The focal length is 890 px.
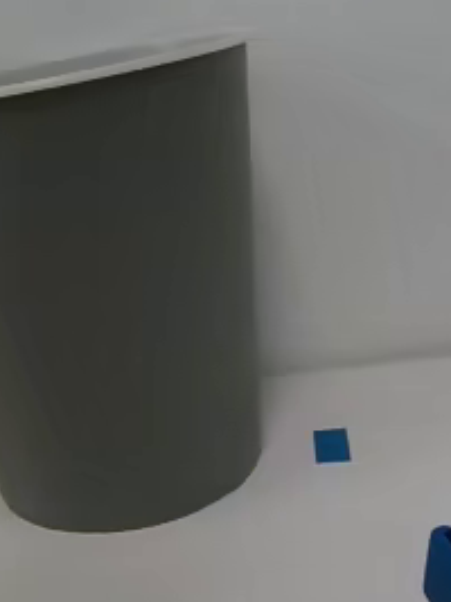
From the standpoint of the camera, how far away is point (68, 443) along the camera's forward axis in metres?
0.435

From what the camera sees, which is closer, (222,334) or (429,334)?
(222,334)

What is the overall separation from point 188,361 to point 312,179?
0.190 meters

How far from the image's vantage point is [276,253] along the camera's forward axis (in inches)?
23.29

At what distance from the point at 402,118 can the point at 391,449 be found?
204mm

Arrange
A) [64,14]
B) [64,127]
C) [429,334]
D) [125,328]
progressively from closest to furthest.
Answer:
1. [64,127]
2. [125,328]
3. [64,14]
4. [429,334]

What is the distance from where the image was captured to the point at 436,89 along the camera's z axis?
1.831ft

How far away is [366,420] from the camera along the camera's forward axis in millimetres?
539

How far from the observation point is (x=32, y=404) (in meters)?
0.429

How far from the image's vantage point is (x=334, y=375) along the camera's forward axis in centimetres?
60.4

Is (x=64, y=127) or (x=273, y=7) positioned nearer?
(x=64, y=127)

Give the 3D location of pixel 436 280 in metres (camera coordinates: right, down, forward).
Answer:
(0.135, -0.013, 0.600)

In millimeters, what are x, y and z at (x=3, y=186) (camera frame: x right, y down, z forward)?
(-96, -50, 376)

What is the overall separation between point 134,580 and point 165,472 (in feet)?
0.192

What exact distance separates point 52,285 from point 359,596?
0.191 metres

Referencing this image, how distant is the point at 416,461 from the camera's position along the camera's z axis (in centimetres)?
48.9

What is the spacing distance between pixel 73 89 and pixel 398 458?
0.267 metres

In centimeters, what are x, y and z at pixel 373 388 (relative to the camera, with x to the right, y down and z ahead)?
(9.2, 5.6, 57.9)

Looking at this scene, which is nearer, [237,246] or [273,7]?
[237,246]

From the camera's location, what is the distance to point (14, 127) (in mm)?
363

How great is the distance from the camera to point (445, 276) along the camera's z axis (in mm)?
599

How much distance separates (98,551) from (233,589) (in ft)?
0.256

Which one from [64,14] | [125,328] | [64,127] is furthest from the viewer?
[64,14]
